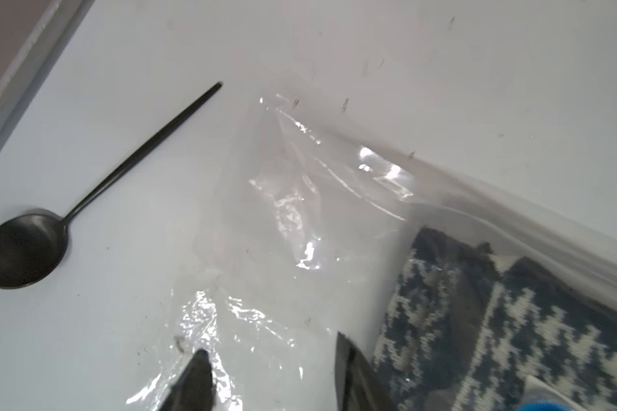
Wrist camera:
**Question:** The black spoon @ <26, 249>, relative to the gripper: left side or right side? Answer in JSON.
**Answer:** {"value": "left"}

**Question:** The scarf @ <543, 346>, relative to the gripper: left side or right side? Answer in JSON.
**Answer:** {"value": "right"}

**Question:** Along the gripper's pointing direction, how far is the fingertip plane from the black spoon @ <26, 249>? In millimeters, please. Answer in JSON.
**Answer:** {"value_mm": 125}

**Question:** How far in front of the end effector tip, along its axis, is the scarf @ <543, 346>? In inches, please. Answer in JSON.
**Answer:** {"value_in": 2.4}

